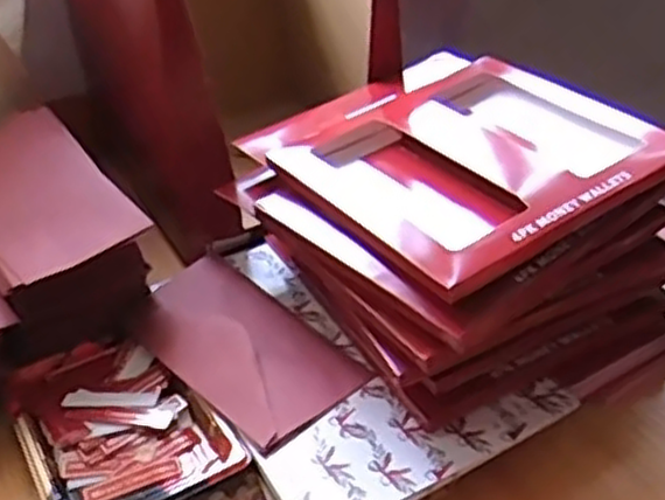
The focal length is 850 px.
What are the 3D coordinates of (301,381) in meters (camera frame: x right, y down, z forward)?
(-0.019, 0.082, 0.531)

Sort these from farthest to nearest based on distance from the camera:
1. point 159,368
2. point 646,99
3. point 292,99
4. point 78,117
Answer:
point 646,99
point 292,99
point 78,117
point 159,368

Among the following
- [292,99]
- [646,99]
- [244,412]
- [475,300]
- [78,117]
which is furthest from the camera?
[646,99]

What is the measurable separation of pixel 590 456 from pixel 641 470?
1.16 inches

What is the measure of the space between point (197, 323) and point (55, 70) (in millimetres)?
355

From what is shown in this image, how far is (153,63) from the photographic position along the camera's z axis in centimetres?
60.8

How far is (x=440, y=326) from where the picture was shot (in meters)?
0.45

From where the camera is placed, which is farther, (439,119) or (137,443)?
(439,119)

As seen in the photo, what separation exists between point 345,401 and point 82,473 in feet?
0.54

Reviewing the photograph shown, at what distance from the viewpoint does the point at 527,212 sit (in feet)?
1.57

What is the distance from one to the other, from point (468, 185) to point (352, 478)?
187mm

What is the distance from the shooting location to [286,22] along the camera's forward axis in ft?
2.89

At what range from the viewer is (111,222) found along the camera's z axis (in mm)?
575

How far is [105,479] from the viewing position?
0.51 m

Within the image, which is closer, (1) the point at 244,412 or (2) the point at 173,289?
(1) the point at 244,412

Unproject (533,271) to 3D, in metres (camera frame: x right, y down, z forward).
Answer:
(0.111, 0.012, 0.471)

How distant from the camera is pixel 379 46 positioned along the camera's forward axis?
651 mm

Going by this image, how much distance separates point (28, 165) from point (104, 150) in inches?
8.97

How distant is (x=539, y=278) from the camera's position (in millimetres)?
477

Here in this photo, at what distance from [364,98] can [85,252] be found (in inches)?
9.83

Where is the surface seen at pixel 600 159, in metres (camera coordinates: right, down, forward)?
(0.177, -0.060, 0.564)

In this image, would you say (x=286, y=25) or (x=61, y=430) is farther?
(x=286, y=25)

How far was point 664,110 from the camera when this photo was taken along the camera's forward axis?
139.4cm
